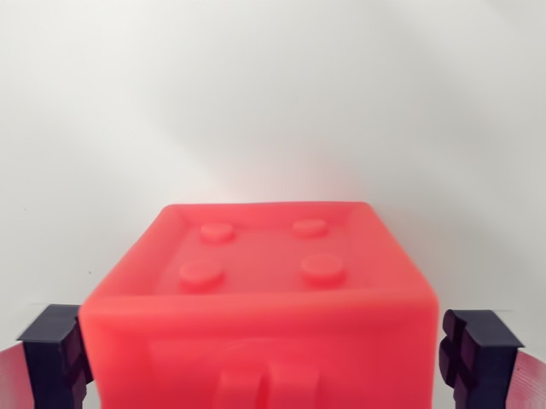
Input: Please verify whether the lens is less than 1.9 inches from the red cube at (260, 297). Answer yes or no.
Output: No
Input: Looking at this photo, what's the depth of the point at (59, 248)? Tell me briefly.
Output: I'd say 4.6 inches.
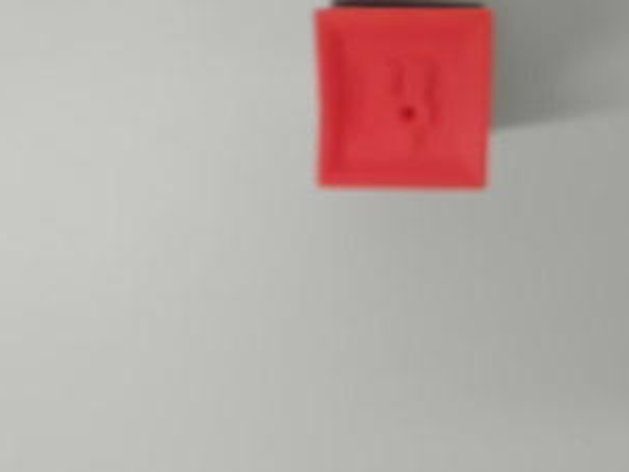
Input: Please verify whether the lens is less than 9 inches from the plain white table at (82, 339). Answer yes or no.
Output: No
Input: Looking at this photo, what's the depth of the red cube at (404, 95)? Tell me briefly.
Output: I'd say 13.1 inches.
